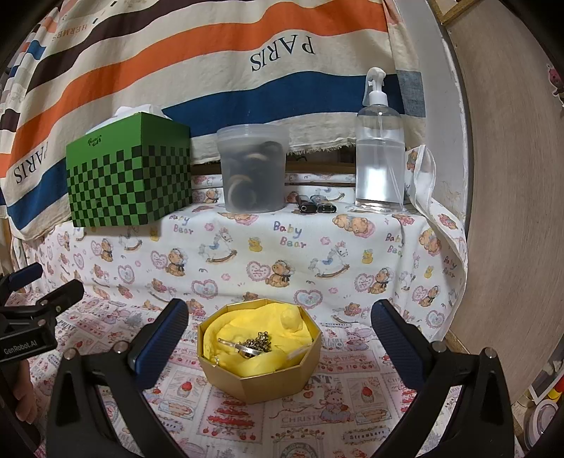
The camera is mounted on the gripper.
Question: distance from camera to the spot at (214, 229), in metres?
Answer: I'd say 0.241 metres.

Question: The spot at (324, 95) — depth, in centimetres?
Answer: 25.0 centimetres, roughly.

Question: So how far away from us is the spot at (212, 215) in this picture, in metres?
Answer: Estimated at 0.241 metres.

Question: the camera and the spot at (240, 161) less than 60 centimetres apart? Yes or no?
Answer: Yes

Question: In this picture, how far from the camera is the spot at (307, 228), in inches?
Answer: About 9.1 inches.

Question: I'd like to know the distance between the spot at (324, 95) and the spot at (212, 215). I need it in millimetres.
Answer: Roughly 224 millimetres in a straight line.

